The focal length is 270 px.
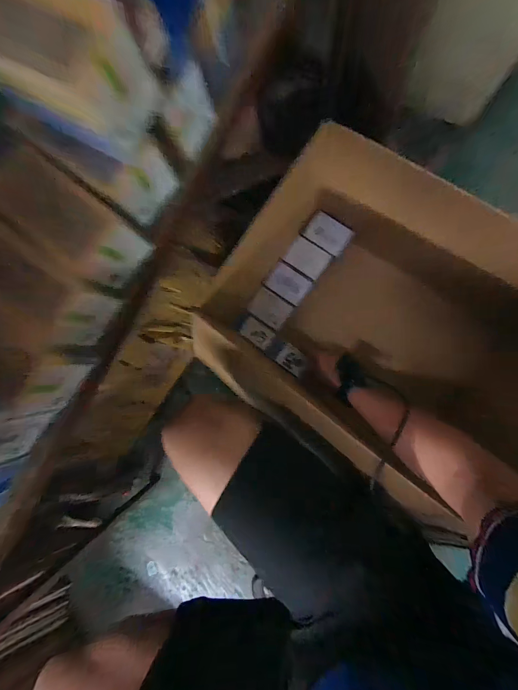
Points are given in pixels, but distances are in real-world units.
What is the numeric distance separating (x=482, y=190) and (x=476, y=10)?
0.602m

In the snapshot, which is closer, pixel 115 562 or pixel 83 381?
pixel 83 381

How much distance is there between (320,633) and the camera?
0.322 metres

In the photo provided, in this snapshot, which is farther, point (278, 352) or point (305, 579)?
point (278, 352)

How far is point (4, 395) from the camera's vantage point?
204 millimetres

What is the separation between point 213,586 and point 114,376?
2.117 feet

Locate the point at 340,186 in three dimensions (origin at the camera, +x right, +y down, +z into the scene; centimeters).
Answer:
(17.0, -33.3, 57.1)

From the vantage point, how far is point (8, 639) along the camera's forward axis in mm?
609

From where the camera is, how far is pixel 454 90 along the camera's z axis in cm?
59.1

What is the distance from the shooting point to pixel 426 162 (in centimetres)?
70.7

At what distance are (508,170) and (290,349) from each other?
95.5 cm

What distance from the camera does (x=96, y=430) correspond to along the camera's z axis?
534 mm

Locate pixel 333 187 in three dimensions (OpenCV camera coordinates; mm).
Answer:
(157, -335, 578)

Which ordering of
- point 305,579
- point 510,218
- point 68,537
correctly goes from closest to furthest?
point 305,579 → point 510,218 → point 68,537

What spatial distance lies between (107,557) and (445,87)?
4.731 ft

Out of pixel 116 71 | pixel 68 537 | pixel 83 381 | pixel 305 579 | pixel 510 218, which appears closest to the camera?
pixel 116 71

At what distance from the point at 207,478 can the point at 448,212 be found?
57.2 cm

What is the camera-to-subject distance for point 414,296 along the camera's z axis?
73.0 centimetres

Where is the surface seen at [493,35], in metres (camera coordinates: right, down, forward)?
(0.433, -0.573, 0.503)

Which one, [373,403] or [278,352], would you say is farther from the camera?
[278,352]

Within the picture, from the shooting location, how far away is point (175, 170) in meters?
0.246

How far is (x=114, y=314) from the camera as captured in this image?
25.5 cm

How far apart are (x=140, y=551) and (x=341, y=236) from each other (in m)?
1.014
